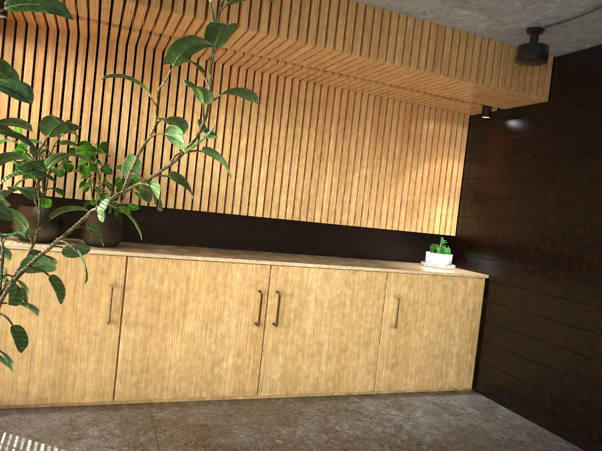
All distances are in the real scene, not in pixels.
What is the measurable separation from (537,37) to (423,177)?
77.0 inches

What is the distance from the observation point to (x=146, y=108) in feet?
15.6

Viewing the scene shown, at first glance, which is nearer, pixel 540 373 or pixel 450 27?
pixel 450 27

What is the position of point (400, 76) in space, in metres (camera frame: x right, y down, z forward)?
(0.91, -1.36, 4.76)

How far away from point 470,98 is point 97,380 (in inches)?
172

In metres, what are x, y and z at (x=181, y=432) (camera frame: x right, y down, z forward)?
(-0.90, 1.56, 3.92)

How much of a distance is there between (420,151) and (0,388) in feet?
15.1

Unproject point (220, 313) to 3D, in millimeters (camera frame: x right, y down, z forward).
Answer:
(-705, 766, 4546)

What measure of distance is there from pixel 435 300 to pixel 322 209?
1504mm

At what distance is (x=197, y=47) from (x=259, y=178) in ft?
9.60

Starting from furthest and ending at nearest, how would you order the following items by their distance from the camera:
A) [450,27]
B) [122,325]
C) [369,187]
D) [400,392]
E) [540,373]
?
[369,187] → [400,392] → [540,373] → [450,27] → [122,325]

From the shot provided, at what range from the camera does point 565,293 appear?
4700 millimetres

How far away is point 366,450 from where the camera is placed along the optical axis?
3954 millimetres

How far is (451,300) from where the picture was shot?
546cm

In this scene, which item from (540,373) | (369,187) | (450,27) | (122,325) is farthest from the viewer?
(369,187)

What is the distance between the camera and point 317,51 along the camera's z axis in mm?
4251

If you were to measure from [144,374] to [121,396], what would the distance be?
24cm

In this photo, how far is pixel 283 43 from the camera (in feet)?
13.7

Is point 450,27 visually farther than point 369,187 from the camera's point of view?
No

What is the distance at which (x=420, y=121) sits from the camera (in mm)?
5868

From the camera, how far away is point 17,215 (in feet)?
8.64

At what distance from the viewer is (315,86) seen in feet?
17.6

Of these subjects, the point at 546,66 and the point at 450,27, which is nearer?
the point at 450,27
